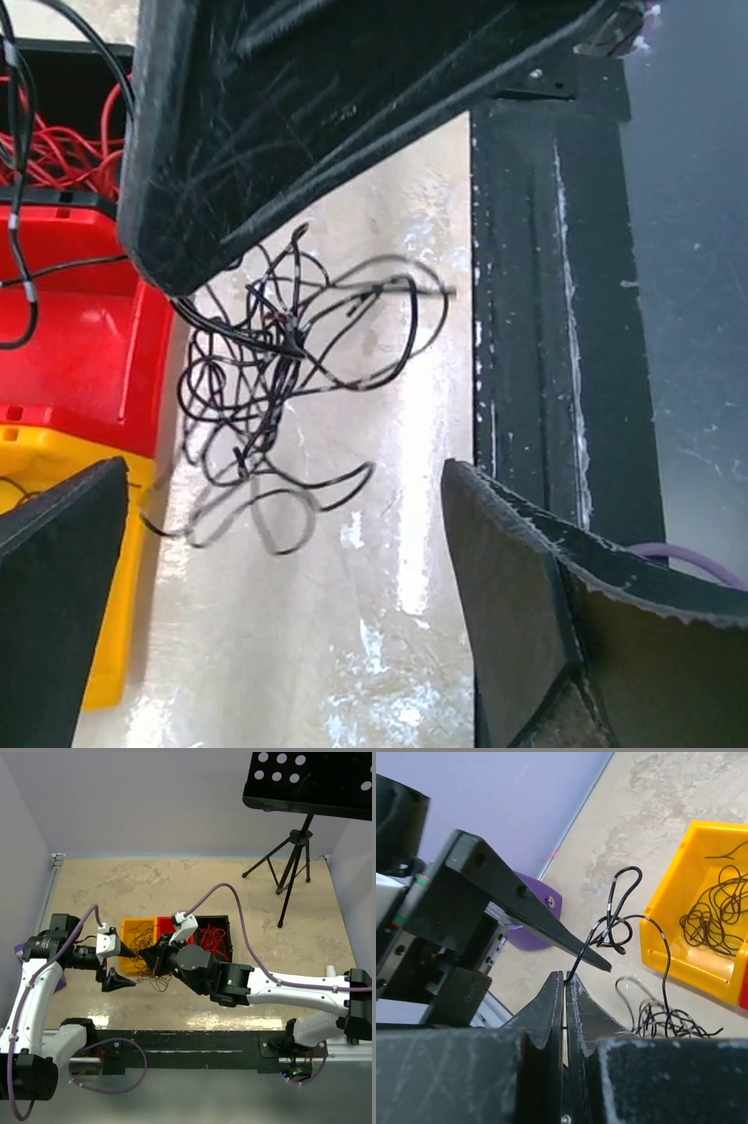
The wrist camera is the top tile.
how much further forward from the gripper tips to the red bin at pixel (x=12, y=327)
Approx. 196 millimeters.
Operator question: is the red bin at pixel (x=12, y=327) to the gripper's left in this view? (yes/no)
Yes
